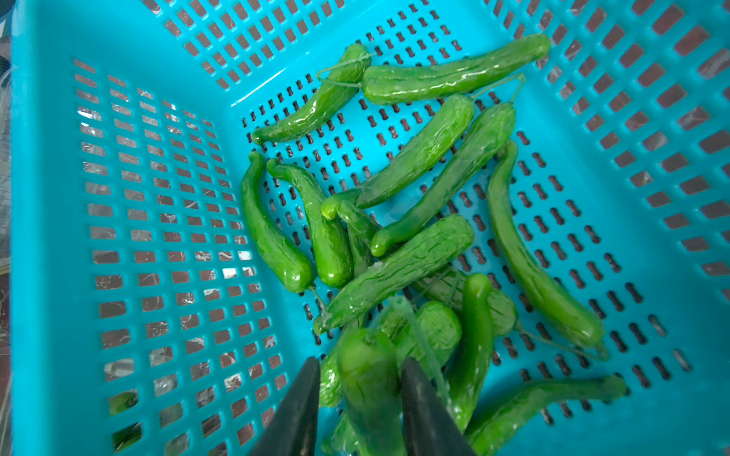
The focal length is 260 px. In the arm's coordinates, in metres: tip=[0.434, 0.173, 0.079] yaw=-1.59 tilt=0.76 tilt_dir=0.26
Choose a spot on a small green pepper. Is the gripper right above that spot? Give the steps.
Small green pepper: pixel (367, 379)
Going straight down, the gripper lands at: (360, 370)
Gap right in the picture ~ 0.005 m
Gap up in the picture ~ 0.000 m
Picture right, in the arm's axes = (cos(yaw), sin(yaw)) = (cos(-1.59), sin(-1.59)) = (-0.019, -1.000)
Picture up, in the arm's axes = (-sin(yaw), cos(yaw)) = (1.000, -0.019)
Move = gap right * picture right + gap up * picture up = 0.005 * (-0.019, -1.000) + 0.000 * (1.000, -0.019) = (0.000, -0.005) m
Goal = tip + move = (0.434, 0.173) + (0.000, -0.005) = (0.434, 0.168) m
Length of the move = sqrt(0.000**2 + (-0.005)**2) = 0.005 m
Lined up (within 0.02 m)? 0.005 < 0.02, so yes
